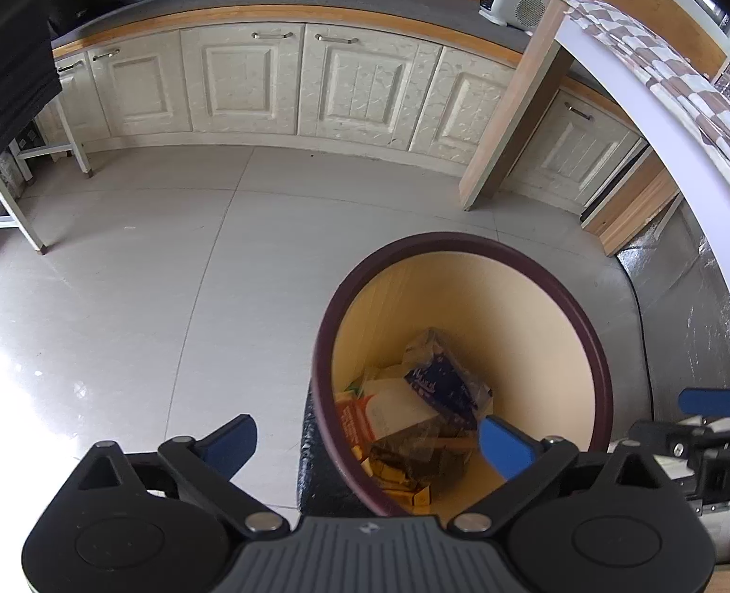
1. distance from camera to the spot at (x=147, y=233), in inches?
Around 32.8 inches
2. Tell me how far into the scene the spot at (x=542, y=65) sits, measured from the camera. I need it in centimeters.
Around 59.7 centimeters
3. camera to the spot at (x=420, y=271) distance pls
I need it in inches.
Around 12.3 inches
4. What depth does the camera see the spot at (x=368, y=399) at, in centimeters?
Around 40.7 centimeters
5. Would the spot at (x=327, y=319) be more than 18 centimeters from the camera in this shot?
Yep
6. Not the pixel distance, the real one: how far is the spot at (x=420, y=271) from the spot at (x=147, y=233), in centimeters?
Around 84.6 centimeters
